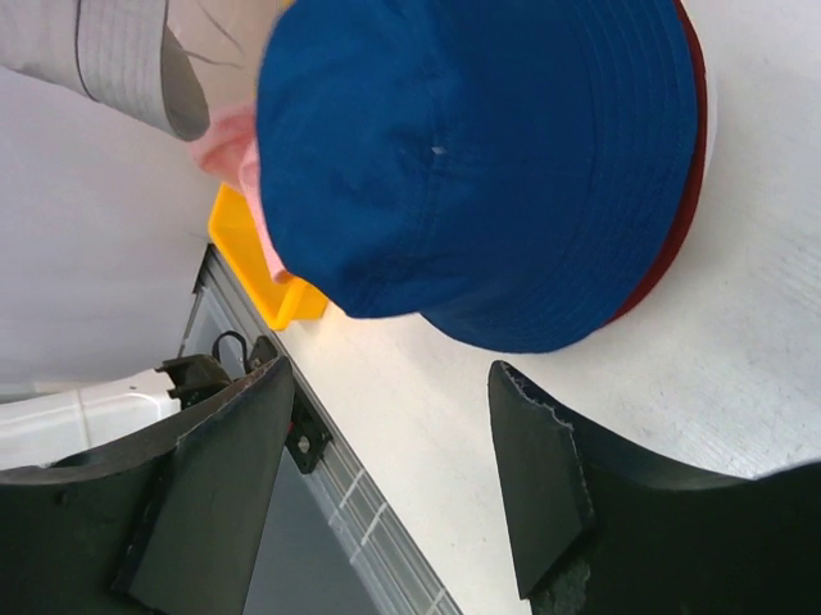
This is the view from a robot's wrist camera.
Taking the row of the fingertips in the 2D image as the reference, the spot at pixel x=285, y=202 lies above it.
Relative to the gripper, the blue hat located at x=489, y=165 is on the right.
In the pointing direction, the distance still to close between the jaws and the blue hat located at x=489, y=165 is 9 centimeters.
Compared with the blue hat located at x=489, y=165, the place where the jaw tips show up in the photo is lower.
